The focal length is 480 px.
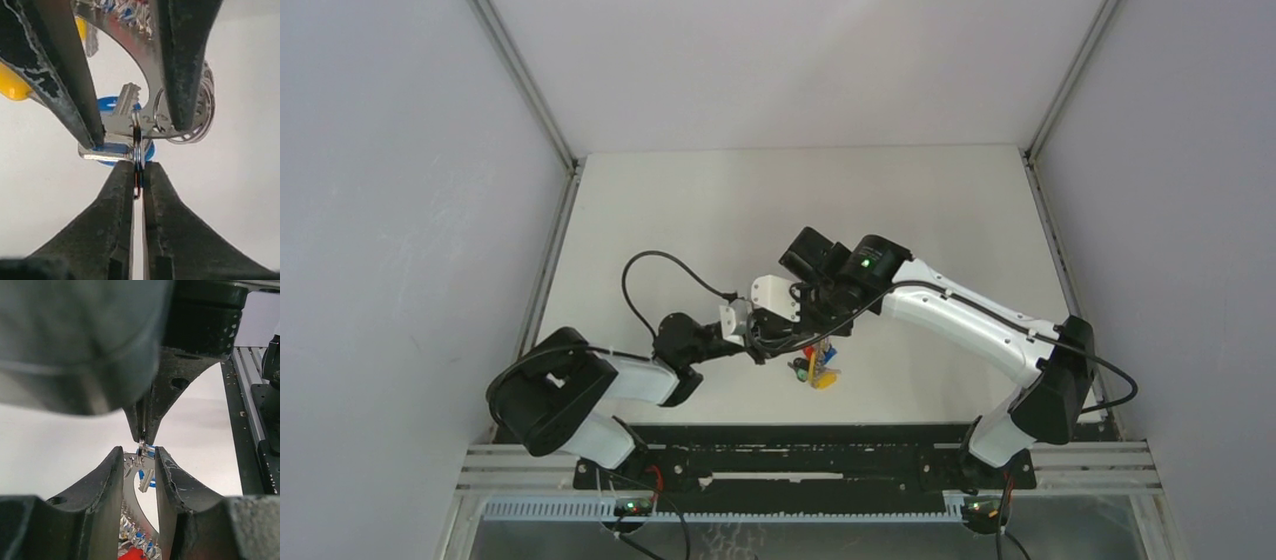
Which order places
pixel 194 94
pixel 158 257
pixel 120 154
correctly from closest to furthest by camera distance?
pixel 158 257 < pixel 194 94 < pixel 120 154

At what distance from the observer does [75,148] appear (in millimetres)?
346

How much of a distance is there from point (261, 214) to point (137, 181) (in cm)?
30.3

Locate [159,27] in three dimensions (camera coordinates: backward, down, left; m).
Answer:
(-0.090, -0.021, -0.004)

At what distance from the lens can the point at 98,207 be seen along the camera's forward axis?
10.6cm

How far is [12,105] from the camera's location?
32.1 centimetres

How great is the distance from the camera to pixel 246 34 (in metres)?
0.32

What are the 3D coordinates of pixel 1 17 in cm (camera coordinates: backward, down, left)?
(-7.7, -2.0, 2.3)

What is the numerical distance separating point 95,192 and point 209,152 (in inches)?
3.66

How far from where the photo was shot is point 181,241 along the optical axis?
8.6cm

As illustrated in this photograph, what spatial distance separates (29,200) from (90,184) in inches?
1.89

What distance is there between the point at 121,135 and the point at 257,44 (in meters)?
0.20

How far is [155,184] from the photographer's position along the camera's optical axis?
0.12 m

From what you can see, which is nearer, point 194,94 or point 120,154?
point 194,94

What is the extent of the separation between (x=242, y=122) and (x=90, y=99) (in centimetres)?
25.5

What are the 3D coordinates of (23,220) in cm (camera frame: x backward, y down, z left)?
(-37.6, 6.2, 9.0)

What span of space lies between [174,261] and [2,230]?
326 mm

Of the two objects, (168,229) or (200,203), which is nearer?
(168,229)

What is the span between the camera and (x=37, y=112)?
0.33 metres

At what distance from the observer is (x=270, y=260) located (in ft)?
1.45

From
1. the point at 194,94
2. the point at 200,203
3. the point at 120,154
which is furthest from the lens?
the point at 200,203

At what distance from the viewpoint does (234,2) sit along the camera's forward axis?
0.30 m

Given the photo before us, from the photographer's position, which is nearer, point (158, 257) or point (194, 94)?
point (158, 257)
